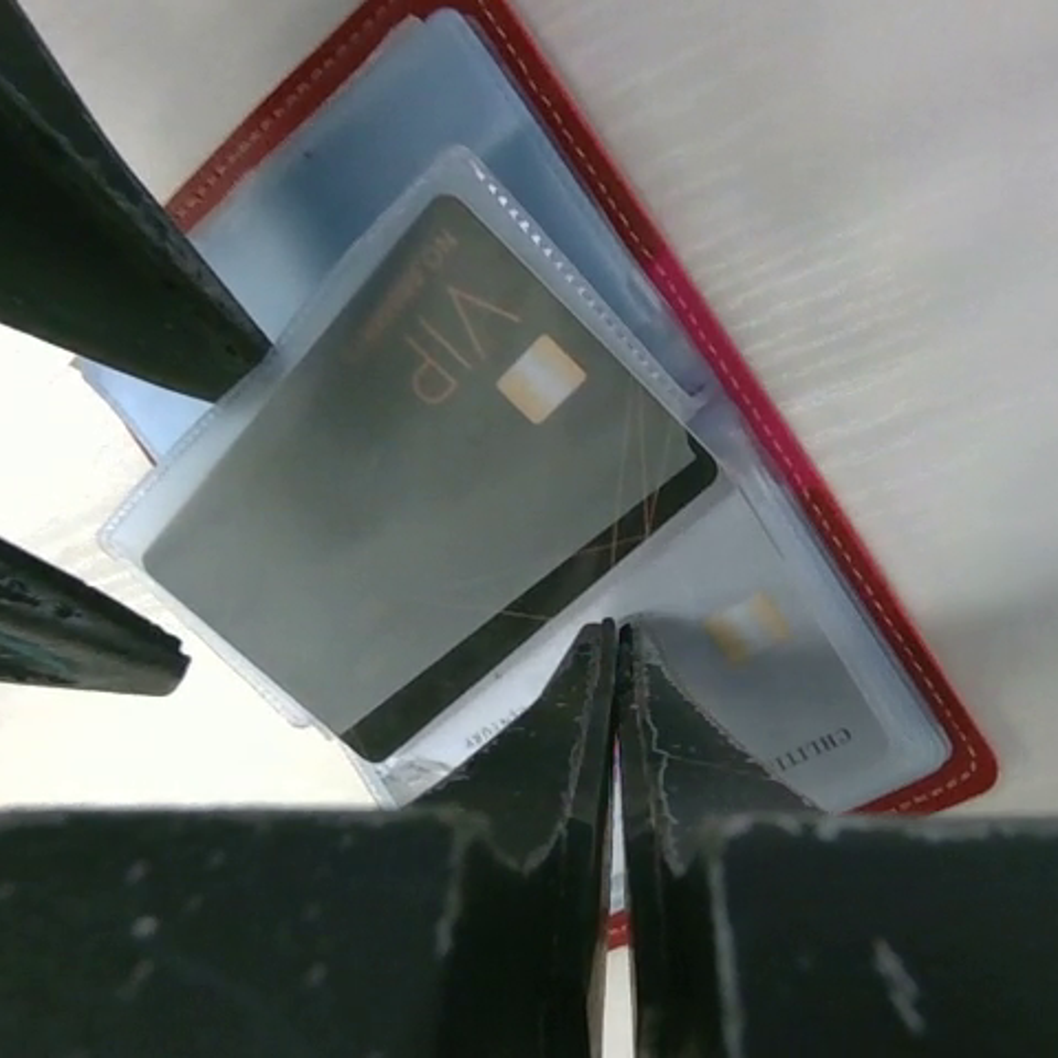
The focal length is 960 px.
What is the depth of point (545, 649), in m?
0.16
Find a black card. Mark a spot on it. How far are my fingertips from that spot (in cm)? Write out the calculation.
Where the fingertips would meet: pixel (615, 640), depth ≈ 15.0 cm
Black card: pixel (457, 463), depth ≈ 14.8 cm
Ahead = object depth - fingertip depth = 14.8 - 15.0 = -0.2 cm
Right of the fingertips ≈ -2.4 cm
Down from the fingertips ≈ -2.7 cm
Distance = √(ahead² + right² + down²) = √((-0.2)² + (-2.4)² + (-2.7)²) = 3.6 cm
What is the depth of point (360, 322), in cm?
14.4
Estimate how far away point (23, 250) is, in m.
0.12
